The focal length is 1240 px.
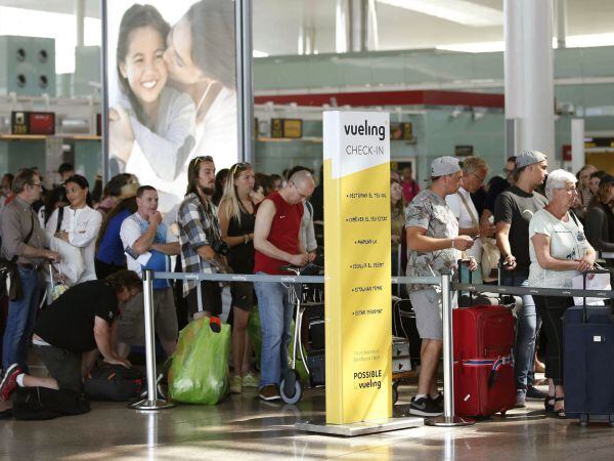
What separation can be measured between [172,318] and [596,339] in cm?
343

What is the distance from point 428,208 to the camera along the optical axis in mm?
7839

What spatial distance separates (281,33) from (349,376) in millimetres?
27843

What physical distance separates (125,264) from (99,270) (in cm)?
21

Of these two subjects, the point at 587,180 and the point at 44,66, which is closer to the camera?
the point at 587,180

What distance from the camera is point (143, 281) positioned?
27.9ft

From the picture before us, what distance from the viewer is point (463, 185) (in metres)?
9.71

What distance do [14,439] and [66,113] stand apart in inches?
521

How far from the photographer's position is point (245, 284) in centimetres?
914

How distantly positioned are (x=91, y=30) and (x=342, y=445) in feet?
76.2

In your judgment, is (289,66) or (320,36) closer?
(289,66)

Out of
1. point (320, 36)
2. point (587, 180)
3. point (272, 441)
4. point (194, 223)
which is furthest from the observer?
point (320, 36)

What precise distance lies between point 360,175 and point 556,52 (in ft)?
61.3

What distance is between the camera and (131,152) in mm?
12326

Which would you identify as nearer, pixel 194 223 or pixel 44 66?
pixel 194 223

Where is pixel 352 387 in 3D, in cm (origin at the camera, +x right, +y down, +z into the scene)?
(27, 93, 729)

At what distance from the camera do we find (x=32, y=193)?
954cm

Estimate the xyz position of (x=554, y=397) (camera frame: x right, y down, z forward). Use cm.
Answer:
(160, 108, 797)

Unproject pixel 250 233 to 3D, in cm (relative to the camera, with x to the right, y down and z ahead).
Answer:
(-43, 2, 933)

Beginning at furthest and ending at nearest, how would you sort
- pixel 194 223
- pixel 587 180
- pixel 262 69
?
pixel 262 69
pixel 587 180
pixel 194 223

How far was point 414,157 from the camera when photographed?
22.7 metres

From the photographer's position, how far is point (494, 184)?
11.3 meters

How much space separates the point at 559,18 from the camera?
28.9 meters
